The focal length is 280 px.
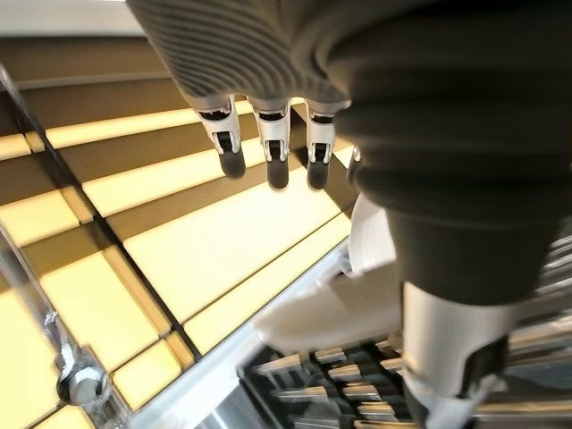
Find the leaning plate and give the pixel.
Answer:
(326, 323)

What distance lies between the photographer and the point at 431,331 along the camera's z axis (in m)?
0.07

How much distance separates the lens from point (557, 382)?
5.85 inches

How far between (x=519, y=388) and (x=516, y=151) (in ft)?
0.57

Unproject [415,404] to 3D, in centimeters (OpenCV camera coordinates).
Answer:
(3.9, 5.5, 8.9)

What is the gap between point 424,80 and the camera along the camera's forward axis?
0.146ft

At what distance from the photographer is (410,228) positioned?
0.202 feet

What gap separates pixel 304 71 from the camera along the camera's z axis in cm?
6.4

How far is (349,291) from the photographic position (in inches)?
5.71

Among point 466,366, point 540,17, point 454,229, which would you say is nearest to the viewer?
point 540,17

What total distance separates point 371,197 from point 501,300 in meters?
0.04

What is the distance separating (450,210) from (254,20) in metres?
0.05

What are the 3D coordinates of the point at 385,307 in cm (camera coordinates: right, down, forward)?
(4.3, 3.6, 13.0)

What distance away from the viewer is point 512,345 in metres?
0.17

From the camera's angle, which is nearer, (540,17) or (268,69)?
(540,17)

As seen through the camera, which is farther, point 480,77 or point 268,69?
point 268,69

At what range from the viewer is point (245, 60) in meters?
0.07
